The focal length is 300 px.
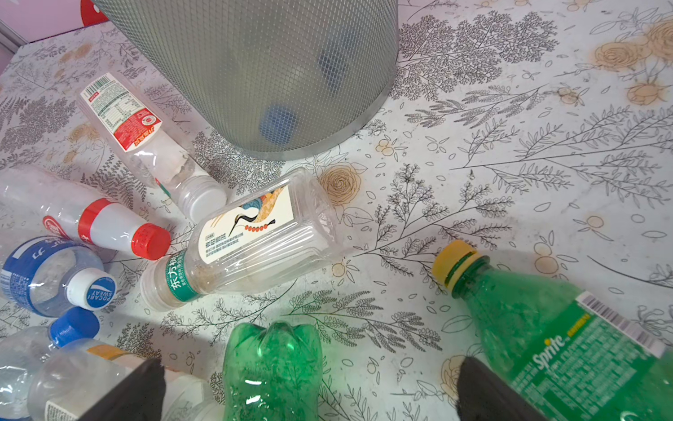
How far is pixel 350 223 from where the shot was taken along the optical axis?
25.4cm

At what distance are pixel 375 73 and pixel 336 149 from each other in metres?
0.071

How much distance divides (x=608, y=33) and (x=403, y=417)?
0.326 m

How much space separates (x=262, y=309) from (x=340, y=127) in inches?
6.36

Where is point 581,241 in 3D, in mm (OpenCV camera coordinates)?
(159, 18, 213)

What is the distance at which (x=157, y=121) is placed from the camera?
27.8cm

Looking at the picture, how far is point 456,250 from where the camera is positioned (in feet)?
0.652

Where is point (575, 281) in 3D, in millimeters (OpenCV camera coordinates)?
(149, 41, 205)

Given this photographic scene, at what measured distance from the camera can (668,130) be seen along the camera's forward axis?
22.9 centimetres

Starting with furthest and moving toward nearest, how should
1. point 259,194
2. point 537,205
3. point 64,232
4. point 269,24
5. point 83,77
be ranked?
point 83,77 > point 64,232 > point 537,205 > point 259,194 > point 269,24

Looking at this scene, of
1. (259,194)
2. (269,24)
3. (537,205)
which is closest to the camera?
(269,24)

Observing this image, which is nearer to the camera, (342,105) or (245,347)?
(245,347)

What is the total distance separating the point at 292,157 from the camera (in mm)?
289

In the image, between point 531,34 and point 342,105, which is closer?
point 342,105

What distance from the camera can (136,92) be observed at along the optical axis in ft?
0.990

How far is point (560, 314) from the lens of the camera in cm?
15.2

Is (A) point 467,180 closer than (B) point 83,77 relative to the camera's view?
Yes

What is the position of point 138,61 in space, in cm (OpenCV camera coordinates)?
(-31.0, -21.7, 44.0)

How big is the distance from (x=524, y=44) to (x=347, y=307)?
0.267 meters

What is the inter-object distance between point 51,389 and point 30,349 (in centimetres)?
5.2

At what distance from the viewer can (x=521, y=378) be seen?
0.155 meters

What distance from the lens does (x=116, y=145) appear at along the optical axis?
28.8 centimetres

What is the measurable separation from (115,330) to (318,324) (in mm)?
198
